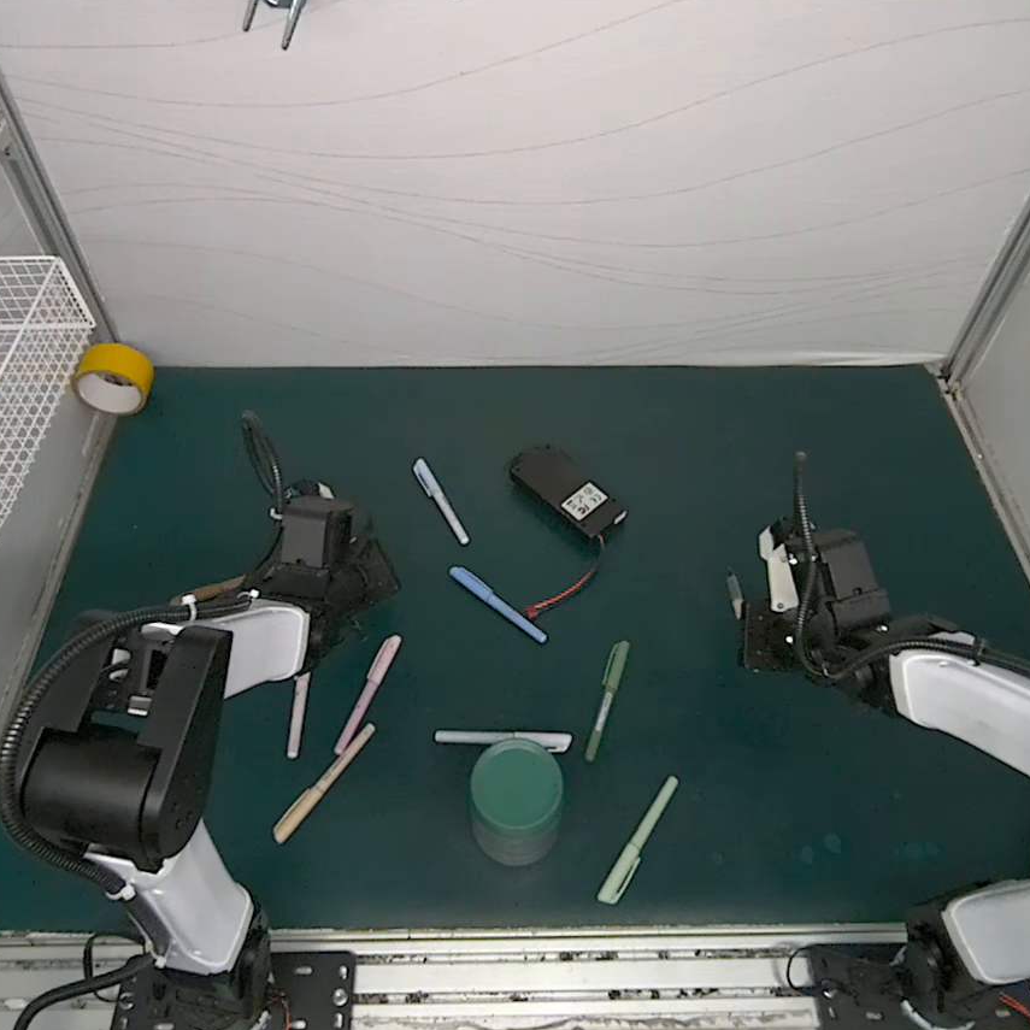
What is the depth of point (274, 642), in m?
0.66
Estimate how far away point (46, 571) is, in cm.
107.2
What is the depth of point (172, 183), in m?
1.03
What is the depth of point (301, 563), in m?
0.78
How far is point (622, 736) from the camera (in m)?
0.92
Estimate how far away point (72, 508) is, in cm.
114.5
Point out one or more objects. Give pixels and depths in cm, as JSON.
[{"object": "dark green pen", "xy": [612, 671], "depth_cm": 94.2}, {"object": "pale blue white pen", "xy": [558, 742], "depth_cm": 89.5}, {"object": "yellow tape roll", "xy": [106, 382], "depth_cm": 121.9}, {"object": "red black wire", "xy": [531, 612], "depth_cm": 99.4}, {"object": "green lidded round container", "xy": [517, 788], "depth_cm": 76.7}, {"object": "black battery box", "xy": [580, 501], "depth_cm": 107.4}]
